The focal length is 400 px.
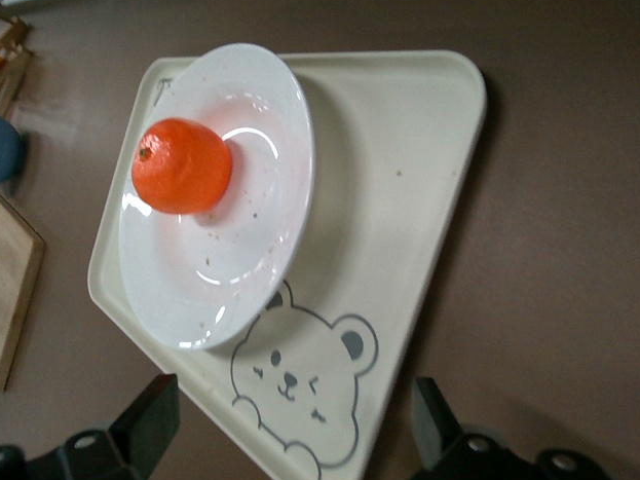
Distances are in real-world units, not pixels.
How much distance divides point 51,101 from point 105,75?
20.1cm

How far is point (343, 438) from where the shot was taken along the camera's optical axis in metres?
0.222

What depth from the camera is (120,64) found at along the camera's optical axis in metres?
0.510

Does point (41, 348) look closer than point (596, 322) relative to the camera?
No

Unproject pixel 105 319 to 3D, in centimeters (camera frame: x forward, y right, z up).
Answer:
(42.3, -22.9, -8.4)

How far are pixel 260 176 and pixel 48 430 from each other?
42.0 cm

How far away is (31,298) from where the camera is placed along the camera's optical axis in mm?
570

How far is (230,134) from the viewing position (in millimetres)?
325

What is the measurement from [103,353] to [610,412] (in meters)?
0.432

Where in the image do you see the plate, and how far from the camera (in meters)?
(250,105), 0.307 meters

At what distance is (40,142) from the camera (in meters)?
0.661

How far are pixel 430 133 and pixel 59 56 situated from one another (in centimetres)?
73.2

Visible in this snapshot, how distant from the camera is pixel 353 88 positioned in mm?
259

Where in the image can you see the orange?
(182,164)

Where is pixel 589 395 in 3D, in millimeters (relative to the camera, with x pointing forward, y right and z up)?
(161, 111, -64)

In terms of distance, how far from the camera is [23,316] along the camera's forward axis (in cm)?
57.0

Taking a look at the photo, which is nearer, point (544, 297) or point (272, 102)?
point (544, 297)

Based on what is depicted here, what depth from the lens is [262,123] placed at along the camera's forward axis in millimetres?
304

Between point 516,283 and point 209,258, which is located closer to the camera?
point 516,283
